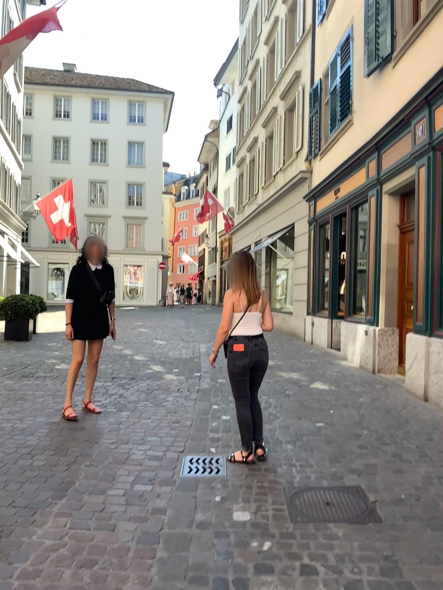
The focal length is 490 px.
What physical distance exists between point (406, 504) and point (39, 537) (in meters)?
2.07

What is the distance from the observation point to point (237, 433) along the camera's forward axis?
4.12 m

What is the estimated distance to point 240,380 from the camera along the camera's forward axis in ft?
11.9

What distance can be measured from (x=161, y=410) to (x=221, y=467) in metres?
1.53

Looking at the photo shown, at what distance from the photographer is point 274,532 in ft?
8.53

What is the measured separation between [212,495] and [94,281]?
8.19 feet

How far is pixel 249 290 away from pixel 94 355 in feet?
6.58

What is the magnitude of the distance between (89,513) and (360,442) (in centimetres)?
227

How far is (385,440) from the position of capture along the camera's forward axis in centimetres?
408

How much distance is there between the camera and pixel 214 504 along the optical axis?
115 inches

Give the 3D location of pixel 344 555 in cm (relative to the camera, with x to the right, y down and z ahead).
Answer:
(59, 127, 239)

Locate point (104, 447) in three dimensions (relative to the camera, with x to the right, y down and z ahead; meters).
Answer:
(-0.92, 1.19, 3.82)

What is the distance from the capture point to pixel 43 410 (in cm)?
469

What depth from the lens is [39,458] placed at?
3.52 metres

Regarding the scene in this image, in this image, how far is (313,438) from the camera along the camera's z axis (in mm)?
4152

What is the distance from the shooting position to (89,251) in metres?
4.83

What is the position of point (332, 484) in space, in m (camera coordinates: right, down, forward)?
(0.72, 1.26, 3.25)
